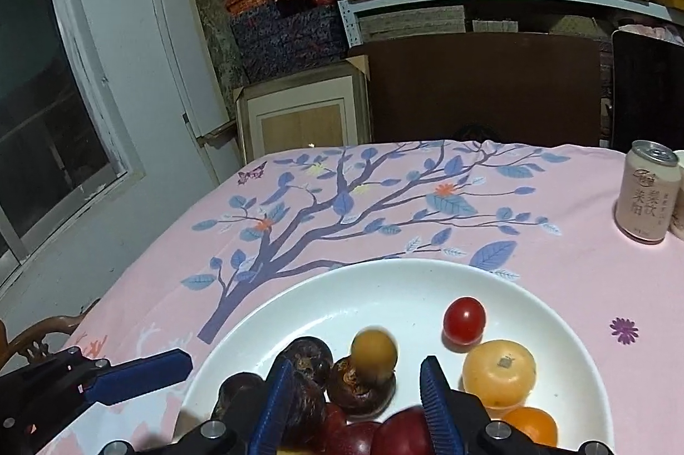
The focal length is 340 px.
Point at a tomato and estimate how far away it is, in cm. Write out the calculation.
Pixel: (465, 317)
Edge pixels: (456, 344), (472, 297)
Apparent size = √((472 - 456)² + (344 - 297)²) = 50 px
Actual size ≈ 3.2 cm
Depth = focal length × actual size / apparent size = 340 × 3.2 / 50 = 21.8 cm
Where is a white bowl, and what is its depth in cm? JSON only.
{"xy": [403, 297], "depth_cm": 25.5}
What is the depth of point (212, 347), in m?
0.283
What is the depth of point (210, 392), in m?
0.212
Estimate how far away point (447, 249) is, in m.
0.314
